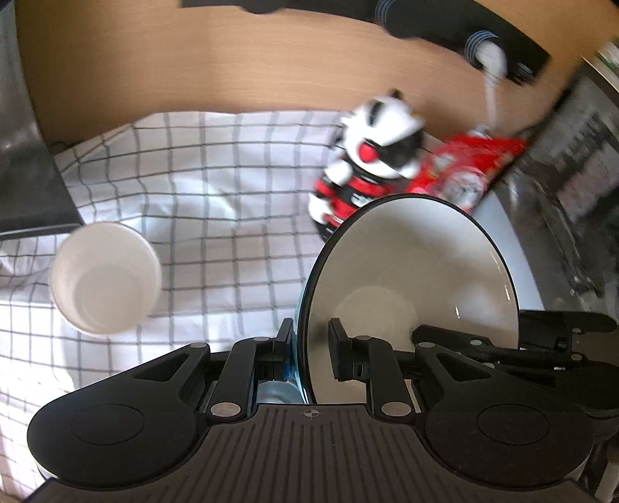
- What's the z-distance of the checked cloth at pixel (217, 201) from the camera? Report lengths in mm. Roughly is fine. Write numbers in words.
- three hundred ninety-two millimetres
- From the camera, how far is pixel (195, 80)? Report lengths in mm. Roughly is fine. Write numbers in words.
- two hundred eighty-seven millimetres
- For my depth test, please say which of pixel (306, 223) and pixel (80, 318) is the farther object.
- pixel (306, 223)
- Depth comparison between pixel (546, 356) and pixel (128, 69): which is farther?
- pixel (128, 69)
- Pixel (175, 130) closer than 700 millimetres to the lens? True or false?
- true
